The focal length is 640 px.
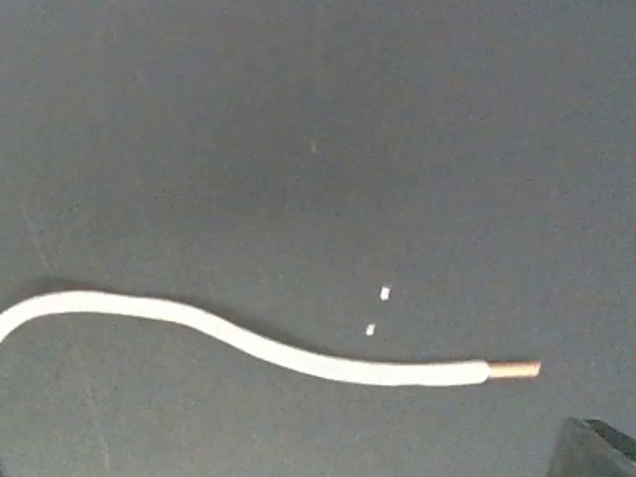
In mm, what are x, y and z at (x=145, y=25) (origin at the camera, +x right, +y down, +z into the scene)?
(-68, -83, 245)

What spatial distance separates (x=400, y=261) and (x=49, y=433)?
0.139 metres

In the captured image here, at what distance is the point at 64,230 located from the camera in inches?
8.94

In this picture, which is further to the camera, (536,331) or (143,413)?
(536,331)

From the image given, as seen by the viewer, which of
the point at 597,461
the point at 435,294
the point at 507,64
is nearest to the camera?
the point at 597,461

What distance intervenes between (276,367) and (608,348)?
0.123 metres

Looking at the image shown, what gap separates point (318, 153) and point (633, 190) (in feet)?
0.403

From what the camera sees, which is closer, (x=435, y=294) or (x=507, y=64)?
(x=435, y=294)

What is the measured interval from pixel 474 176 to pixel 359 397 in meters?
0.094

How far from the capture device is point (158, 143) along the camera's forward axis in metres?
0.237

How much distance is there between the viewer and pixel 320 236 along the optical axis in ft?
0.785

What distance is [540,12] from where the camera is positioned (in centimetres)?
26.8

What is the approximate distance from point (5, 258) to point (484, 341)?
0.580 feet

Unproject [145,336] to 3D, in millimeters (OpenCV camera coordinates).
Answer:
(-62, 35, 225)

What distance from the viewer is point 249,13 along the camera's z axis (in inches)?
9.89

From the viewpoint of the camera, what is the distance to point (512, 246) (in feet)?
0.814

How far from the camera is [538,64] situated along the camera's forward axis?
26.3cm

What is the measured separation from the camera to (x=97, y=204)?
0.230m

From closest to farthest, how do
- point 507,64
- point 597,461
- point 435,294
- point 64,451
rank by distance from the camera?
point 597,461 < point 64,451 < point 435,294 < point 507,64

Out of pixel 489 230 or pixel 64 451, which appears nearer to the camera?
pixel 64 451

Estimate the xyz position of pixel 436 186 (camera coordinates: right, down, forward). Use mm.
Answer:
(45, -20, 249)

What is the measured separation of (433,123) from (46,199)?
0.149 metres

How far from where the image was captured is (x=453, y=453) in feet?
0.761
